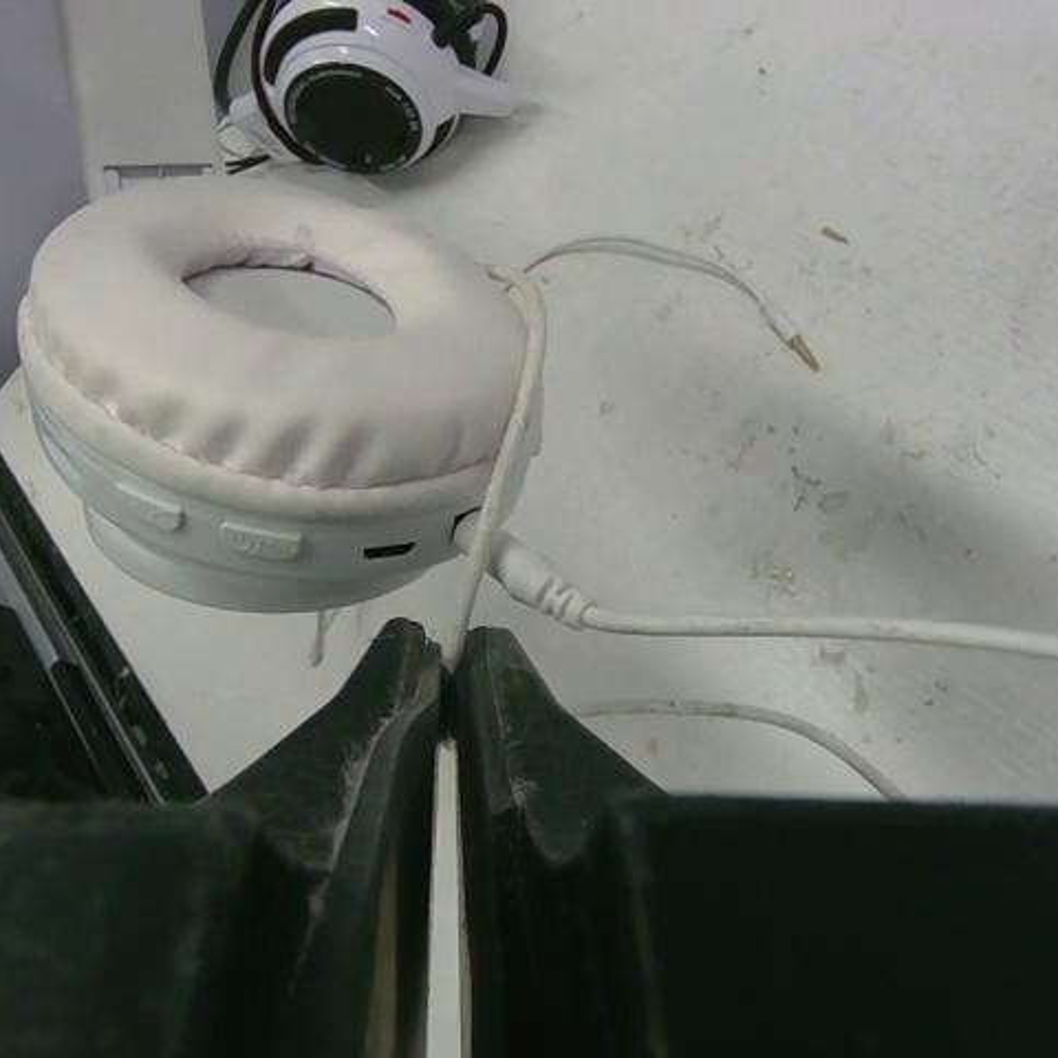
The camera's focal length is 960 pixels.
- To reach where the all-white headphones near 270,452 sits, must the black-and-white headset near 373,78 move closer to the camera or farther from the camera?
- closer
- Down or up: in the picture, where is the black-and-white headset near 373,78 compared with the all-white headphones near 270,452?
- up
- Does the all-white headphones near 270,452 need moving right or left to be centred horizontally in the frame?
- right
- Would a 0.1 m gap between the fingers be too small for the all-white headphones near 270,452? True or false?
- false
